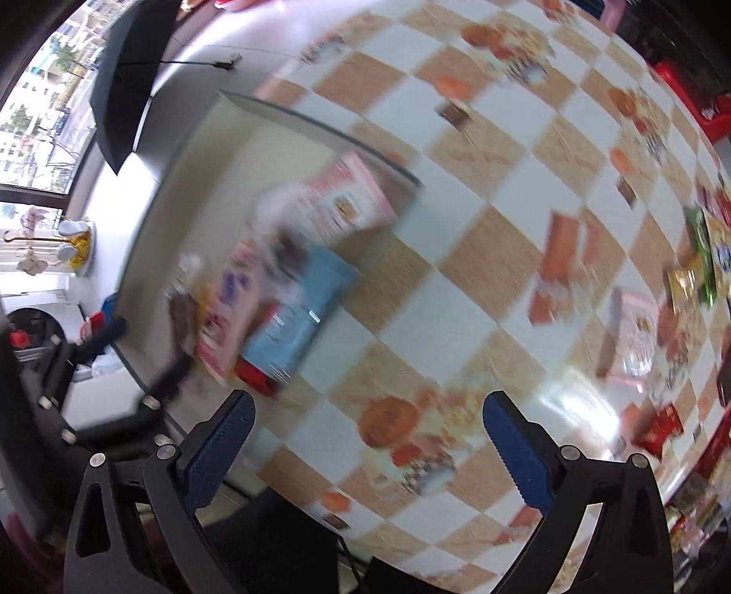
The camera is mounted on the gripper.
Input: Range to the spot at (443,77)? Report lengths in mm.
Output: Roughly 164mm.
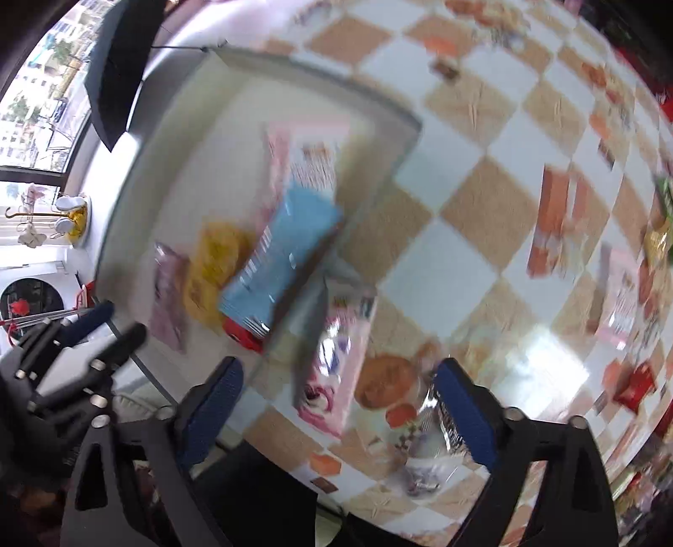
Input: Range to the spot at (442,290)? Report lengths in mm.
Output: Roughly 155mm.
